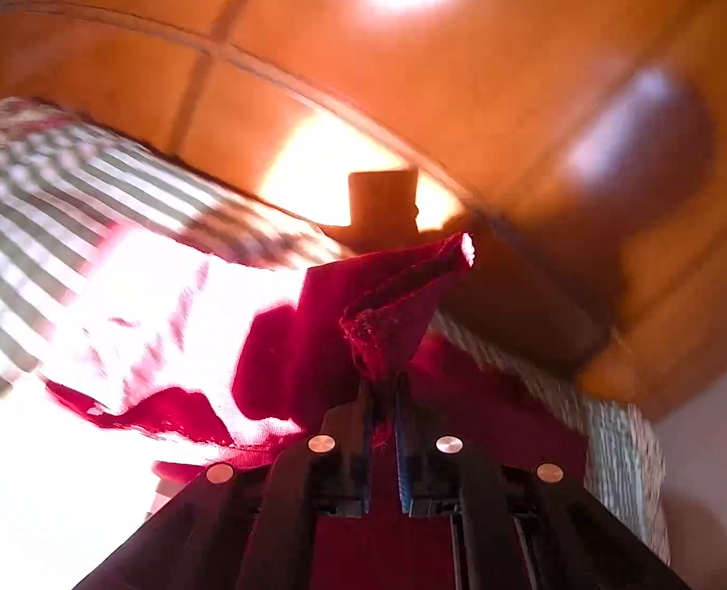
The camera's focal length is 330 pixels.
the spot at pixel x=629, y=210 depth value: 305 millimeters.
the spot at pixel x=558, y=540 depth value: 42 millimeters.
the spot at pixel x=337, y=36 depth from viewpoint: 236 millimeters.
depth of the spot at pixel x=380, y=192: 347 millimeters.
